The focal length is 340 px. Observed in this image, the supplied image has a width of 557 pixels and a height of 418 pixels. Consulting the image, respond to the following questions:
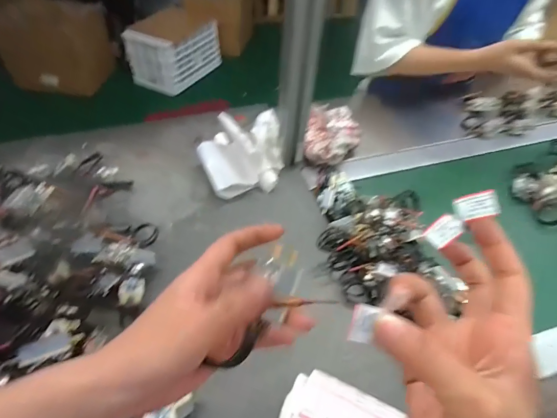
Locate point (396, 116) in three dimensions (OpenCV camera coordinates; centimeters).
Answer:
(32.0, -24.9, 90.7)

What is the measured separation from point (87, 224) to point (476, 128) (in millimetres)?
766

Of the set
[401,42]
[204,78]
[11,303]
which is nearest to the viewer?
[11,303]

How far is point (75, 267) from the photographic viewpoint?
1.483 ft

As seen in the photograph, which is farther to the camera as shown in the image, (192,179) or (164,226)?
(192,179)

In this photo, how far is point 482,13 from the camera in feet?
2.310

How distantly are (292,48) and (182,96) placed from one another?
180.1 centimetres

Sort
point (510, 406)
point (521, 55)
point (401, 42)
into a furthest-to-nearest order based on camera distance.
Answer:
point (401, 42)
point (521, 55)
point (510, 406)

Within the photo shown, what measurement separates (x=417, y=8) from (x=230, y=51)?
1973 millimetres

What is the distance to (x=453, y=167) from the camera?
2.715 feet

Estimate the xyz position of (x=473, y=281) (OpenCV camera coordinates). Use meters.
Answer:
(0.125, 0.047, 0.216)

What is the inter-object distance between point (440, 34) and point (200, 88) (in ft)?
5.552

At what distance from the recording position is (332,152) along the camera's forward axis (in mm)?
627

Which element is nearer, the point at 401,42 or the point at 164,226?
the point at 164,226

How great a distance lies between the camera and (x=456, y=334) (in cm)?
19.4

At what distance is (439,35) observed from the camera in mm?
744

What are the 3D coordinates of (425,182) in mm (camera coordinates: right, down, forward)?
(373, -66, 850)

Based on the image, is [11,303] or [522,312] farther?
[11,303]

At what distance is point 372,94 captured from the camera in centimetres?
92.0

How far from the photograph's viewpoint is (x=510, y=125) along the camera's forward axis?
28.32 inches

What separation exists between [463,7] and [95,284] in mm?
850

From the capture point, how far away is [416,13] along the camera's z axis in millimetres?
678

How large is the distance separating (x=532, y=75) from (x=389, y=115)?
0.353 metres
